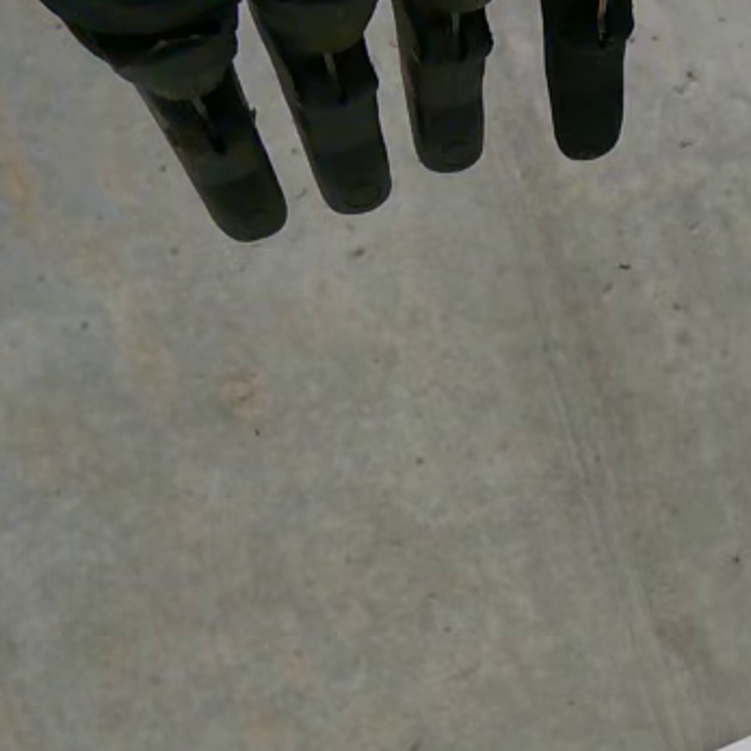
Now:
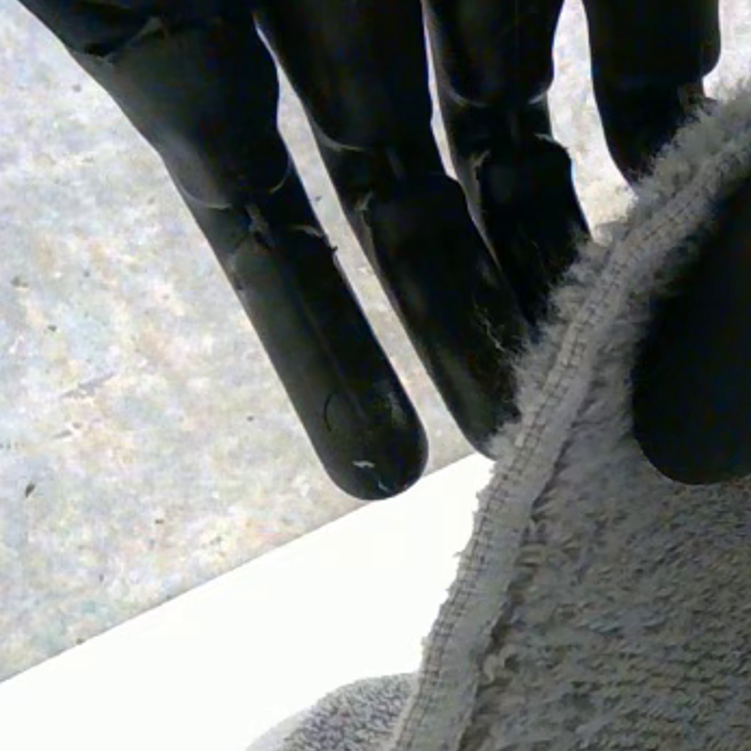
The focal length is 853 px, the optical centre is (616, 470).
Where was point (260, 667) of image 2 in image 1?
out of view
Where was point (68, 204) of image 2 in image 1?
[472, 541]
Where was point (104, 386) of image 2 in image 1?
[475, 673]
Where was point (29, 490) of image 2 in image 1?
[414, 748]
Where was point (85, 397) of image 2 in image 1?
[461, 681]
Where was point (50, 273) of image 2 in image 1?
[453, 590]
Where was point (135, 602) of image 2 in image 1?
out of view
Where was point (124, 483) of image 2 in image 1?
[477, 748]
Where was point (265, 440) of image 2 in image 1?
[579, 720]
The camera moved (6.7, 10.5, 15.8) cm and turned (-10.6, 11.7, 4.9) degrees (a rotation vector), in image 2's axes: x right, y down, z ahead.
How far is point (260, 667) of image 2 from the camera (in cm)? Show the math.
In image 1: out of view, so can't triangulate
Depth by eye ≈ 41.3 cm
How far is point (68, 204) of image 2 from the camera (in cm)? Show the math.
In image 1: (472, 541)
Lens distortion: too large to triangulate
Depth by eye ≈ 49.5 cm
